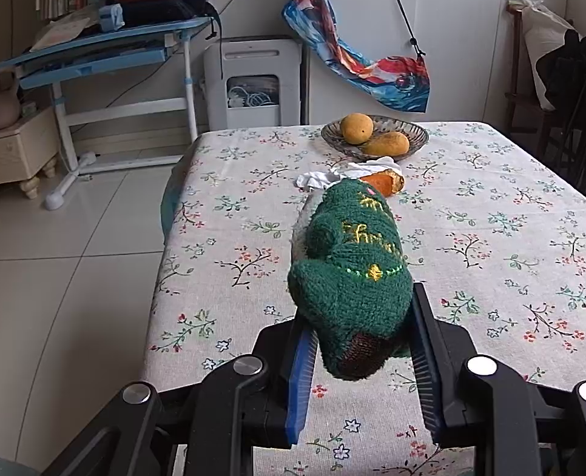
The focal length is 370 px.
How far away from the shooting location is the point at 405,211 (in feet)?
1.226

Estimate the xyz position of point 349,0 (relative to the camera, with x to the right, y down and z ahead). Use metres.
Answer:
(0.170, -0.823, 1.107)

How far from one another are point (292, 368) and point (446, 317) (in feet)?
0.684

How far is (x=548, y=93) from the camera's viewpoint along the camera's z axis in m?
0.992

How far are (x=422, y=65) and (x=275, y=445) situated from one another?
1.426 meters

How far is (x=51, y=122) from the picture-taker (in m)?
1.286

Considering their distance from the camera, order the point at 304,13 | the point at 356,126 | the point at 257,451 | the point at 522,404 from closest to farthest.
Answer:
the point at 522,404 < the point at 257,451 < the point at 356,126 < the point at 304,13

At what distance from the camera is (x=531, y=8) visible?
1.069 m

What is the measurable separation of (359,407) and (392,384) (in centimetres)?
2.6

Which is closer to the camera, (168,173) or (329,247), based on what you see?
(329,247)

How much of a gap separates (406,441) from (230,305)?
0.515ft

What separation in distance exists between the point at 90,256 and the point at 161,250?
236 mm

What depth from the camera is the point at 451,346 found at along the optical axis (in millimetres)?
85

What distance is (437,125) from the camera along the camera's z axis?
0.570 meters

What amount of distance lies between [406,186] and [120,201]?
1.134 meters

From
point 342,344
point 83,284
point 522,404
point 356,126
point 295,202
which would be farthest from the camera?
point 83,284

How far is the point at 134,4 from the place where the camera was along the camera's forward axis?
87.1 centimetres

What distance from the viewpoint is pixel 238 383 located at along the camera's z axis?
76 millimetres

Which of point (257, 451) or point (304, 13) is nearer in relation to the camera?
point (257, 451)

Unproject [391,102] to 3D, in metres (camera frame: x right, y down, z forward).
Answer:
(0.357, -0.503, 1.287)

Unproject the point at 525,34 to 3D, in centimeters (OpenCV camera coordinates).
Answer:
(92.2, -82.7, 113.8)

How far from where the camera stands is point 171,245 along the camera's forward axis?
0.336 metres

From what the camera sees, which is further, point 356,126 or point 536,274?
point 356,126
